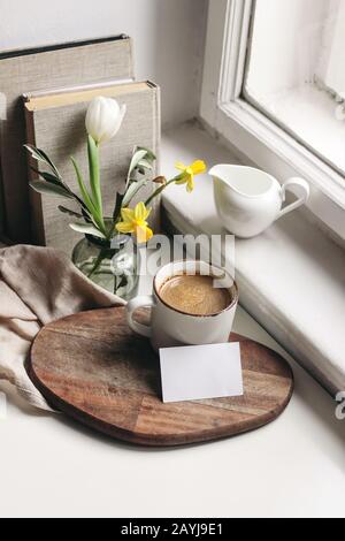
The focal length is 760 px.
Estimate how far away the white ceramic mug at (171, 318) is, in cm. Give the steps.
Opposite edges: (127, 305), (237, 304)
True span ≈ 11.9 cm
Span in the image = √((237 - 127)² + (305 - 304)²) = 110 px
Depth = focal length · true span / span in the image = 760 · 11.9 / 110 = 82.2 cm
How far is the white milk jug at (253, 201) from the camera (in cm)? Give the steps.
Opposite edges: (213, 194), (309, 194)
True span ≈ 11.8 cm
Span in the image = 309 - 213 = 96 px
Depth = focal length · true span / span in the image = 760 · 11.8 / 96 = 93.4 cm
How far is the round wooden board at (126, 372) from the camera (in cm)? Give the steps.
Opposite edges: (28, 352), (282, 412)
True span ≈ 28.1 cm
Span in the image = √((282 - 28)² + (412 - 352)²) = 261 px
Depth = focal length · true span / span in the image = 760 · 28.1 / 261 = 81.8 cm
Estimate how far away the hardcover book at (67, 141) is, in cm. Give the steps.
Opposite edges: (70, 91), (70, 255)
True span ≈ 20.1 cm
Span in the image = 255 - 91 = 164 px
Depth = focal length · true span / span in the image = 760 · 20.1 / 164 = 93.1 cm
